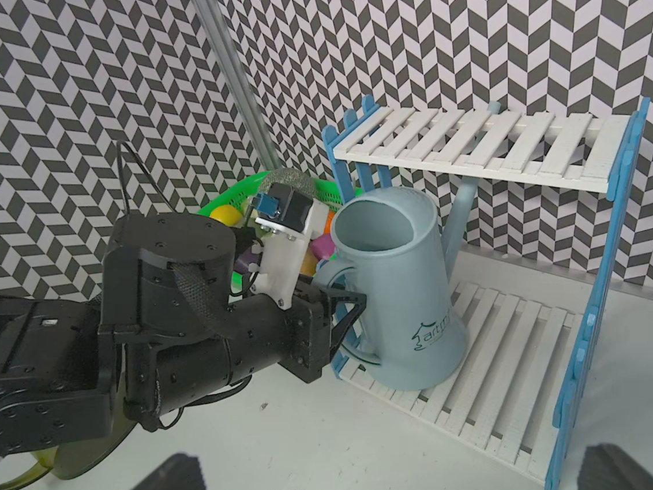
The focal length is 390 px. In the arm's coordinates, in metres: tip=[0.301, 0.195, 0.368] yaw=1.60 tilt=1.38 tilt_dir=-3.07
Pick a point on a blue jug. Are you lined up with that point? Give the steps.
Blue jug: pixel (404, 299)
Where the gripper would land if it went straight down: below the image
Error right in the image: about 0.013 m
Error up in the image: about 0.212 m
Image right, in the arm's axes = (cos(yaw), sin(yaw)) = (cos(1.60), sin(1.60)) = (-0.029, 1.000)
Image up, in the arm's axes = (-sin(yaw), cos(yaw)) = (-1.000, -0.029)
Move = error right * image right + error up * image up = 0.013 * (-0.029, 1.000) + 0.212 * (-1.000, -0.029) = (-0.212, 0.007) m
Target = tip + move = (0.301, 0.195) + (-0.212, 0.007) = (0.089, 0.202) m
Distance to move = sqrt((-0.212)^2 + 0.007^2) = 0.212 m
Lined up (within 0.02 m)? 0.212 >= 0.02, so no
